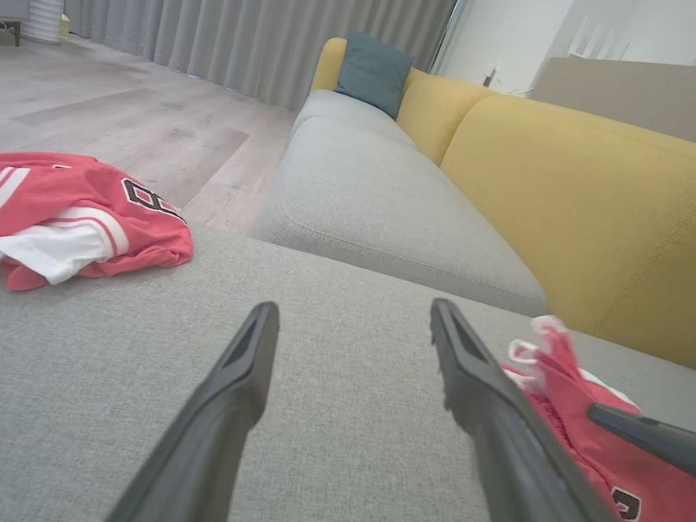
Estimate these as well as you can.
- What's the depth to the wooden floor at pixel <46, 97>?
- about 169 cm
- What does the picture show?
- A gripper is held over a grey sofa with red and white clothing on it.
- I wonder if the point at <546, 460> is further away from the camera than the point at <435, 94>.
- no
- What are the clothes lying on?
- A grey sofa seat
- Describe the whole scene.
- A grey sofa with a yellow backrest fills most of the view, with red and white garments lying at the left and lower right. A dark teal cushion rests at the far end, and behind it are a pale wood-look floor and a grey curtain. Two dark gripper fingers reach in from the bottom.
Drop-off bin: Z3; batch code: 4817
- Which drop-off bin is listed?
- Z3
